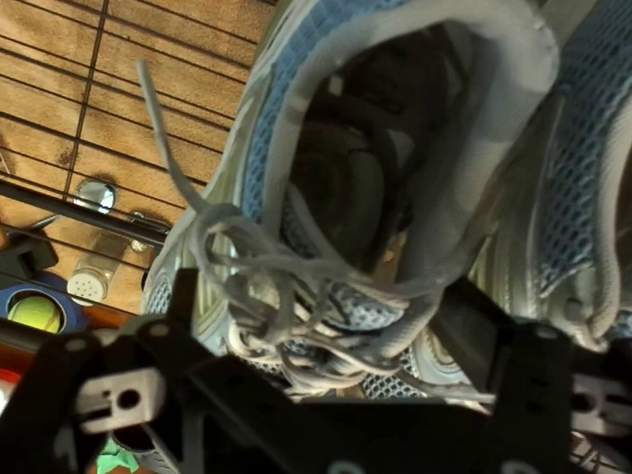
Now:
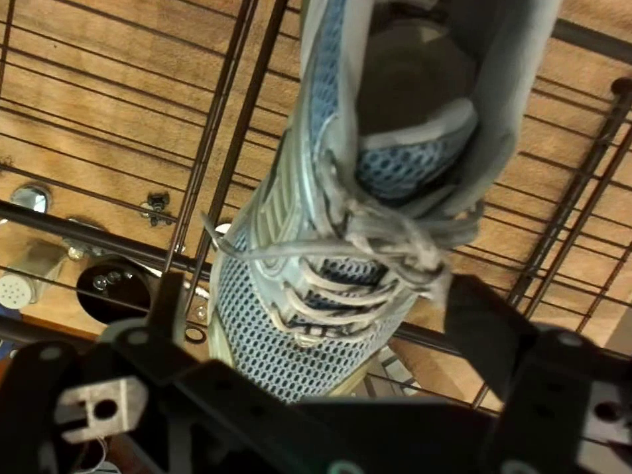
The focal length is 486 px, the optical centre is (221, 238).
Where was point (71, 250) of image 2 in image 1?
[134, 242]
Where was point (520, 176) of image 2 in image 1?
hidden
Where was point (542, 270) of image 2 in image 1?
hidden
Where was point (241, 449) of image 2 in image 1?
on the gripper
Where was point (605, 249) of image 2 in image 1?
out of view
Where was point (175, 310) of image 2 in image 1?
on the gripper
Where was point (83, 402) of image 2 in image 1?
on the gripper
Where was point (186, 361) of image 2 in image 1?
on the gripper
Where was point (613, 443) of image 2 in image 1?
on the gripper
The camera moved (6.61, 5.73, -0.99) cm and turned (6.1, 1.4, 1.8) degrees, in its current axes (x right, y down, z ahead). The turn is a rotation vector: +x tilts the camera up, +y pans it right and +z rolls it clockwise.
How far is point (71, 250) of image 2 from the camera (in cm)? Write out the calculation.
Same point in image 1: (134, 242)
Lens distortion: small
Without the rotation = (134, 242) rotated by (-6.1, -1.4, -1.8) degrees = (122, 297)
Shift in x = 122 - 71 = 51 px
Pixels from centre = 122 - 221 = -99 px
Depth = (focal length × move right - pixels from centre × move ahead) / shift = (486 × 6.61 - (-99) × (-0.99)) / 51 = (3212.46 - 98.01) / 51 = 3114.45 / 51 = 61.1 cm
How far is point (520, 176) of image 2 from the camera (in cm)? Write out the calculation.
Same point in image 1: hidden, so can't triangulate
Depth ≈ 54.2 cm
